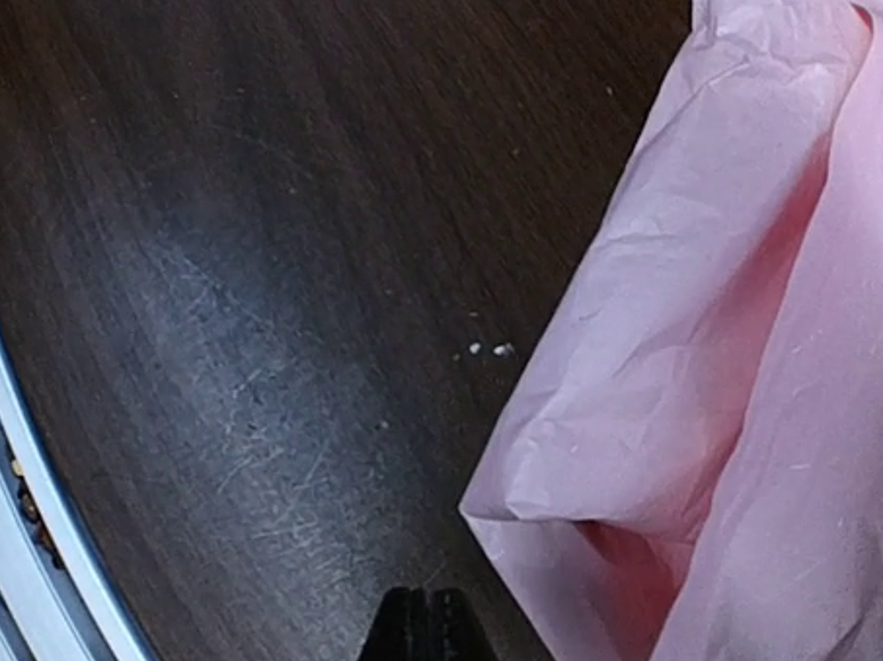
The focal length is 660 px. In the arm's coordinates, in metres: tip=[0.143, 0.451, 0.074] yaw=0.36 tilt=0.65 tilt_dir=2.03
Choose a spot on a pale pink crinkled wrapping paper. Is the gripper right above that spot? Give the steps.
Pale pink crinkled wrapping paper: at (751, 488)
Where the gripper would land: (448, 542)
Offset right in the image ≈ 0.071 m
Offset up in the image ≈ 0.011 m
Image right, in the arm's axes = (cos(yaw), sin(yaw)) = (cos(0.36), sin(0.36)) = (0.936, 0.352)
Image up, in the arm's axes = (-sin(yaw), cos(yaw)) = (-0.352, 0.936)
Move = offset right × image right + offset up × image up = 0.071 × (0.936, 0.352) + 0.011 × (-0.352, 0.936) = (0.063, 0.035) m
Goal = tip + move = (0.143, 0.451) + (0.063, 0.035) = (0.206, 0.486) m
Length of the move = √(0.063² + 0.035²) = 0.072 m
Lined up (within 0.02 m)? 0.072 ≥ 0.02, so no
